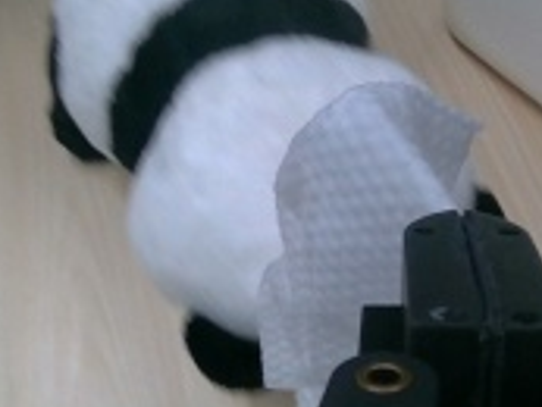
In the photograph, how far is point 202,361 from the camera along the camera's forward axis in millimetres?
257

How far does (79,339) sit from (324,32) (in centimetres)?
17.5

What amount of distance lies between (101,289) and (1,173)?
9.3 centimetres

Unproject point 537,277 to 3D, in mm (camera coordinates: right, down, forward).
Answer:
(34, 9, 83)

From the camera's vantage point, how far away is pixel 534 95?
1.223ft

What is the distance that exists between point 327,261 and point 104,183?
0.821ft

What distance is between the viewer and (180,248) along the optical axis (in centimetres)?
23.0

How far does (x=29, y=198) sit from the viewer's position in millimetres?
371

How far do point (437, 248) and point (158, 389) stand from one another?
0.776 ft

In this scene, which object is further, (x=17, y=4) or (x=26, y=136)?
(x=17, y=4)

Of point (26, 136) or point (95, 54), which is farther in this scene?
point (26, 136)

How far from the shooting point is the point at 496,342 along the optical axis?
0.072m

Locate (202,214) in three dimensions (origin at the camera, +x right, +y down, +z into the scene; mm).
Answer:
(-21, 4, 221)

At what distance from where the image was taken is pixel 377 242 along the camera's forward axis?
134 mm

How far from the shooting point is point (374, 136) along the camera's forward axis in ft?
0.407

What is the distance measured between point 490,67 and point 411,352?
36.3 cm

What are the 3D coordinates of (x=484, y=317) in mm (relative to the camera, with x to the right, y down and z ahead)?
(24, 13, 75)

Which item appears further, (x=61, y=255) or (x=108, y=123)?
(x=61, y=255)

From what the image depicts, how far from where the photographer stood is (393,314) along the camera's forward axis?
9.2 centimetres

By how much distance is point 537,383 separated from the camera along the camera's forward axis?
71 mm

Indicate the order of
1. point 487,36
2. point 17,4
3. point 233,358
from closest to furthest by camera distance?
1. point 233,358
2. point 487,36
3. point 17,4

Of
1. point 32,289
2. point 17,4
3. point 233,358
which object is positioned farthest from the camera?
point 17,4
